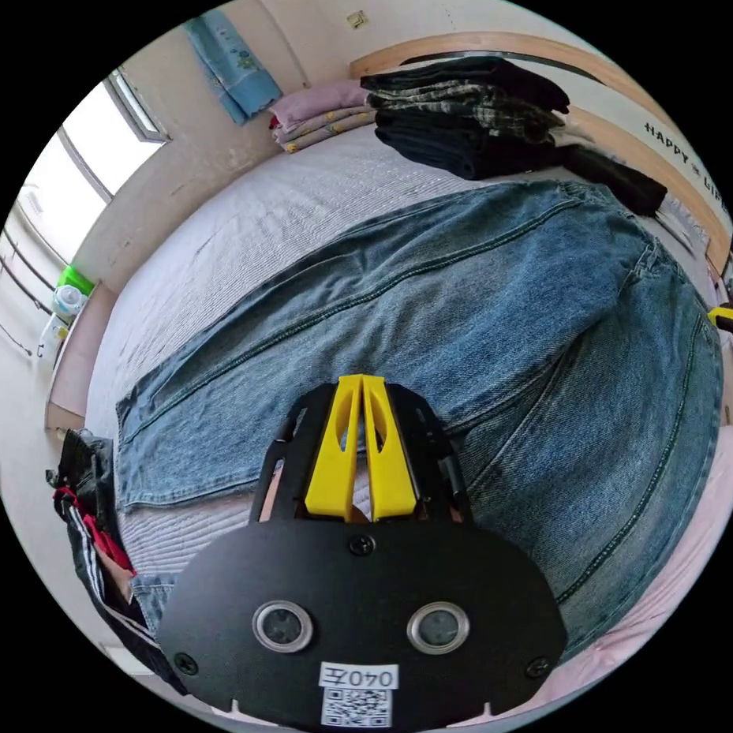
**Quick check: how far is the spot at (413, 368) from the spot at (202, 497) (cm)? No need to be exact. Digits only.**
30

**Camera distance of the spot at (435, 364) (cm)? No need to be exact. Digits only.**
20

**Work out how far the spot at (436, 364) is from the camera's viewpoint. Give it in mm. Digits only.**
200

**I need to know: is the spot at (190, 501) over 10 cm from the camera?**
Yes.

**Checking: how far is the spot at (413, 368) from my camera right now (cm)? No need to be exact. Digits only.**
20

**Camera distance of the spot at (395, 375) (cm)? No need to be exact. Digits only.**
21

